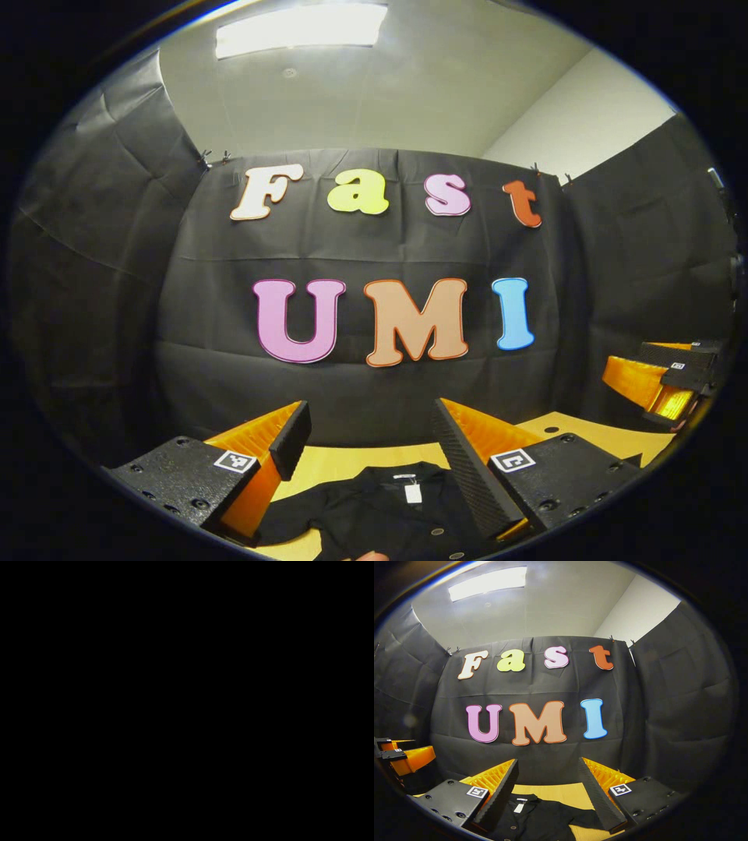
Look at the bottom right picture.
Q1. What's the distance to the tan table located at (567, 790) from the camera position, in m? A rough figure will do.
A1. 0.60 m

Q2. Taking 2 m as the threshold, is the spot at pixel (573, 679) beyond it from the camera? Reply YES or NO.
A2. NO

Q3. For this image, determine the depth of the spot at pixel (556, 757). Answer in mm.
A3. 728 mm

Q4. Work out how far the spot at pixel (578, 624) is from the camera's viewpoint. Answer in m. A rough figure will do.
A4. 2.17 m

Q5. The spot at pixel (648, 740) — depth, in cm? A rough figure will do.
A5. 81 cm

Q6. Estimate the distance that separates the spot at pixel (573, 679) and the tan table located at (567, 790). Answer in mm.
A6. 847 mm

